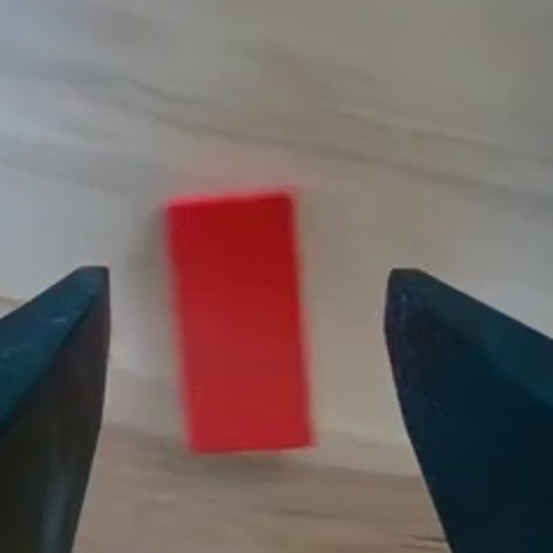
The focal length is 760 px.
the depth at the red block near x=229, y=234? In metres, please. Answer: Roughly 0.186 metres.
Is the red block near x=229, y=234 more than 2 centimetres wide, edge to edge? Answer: Yep.
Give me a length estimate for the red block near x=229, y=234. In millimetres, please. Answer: Estimated 62 millimetres.
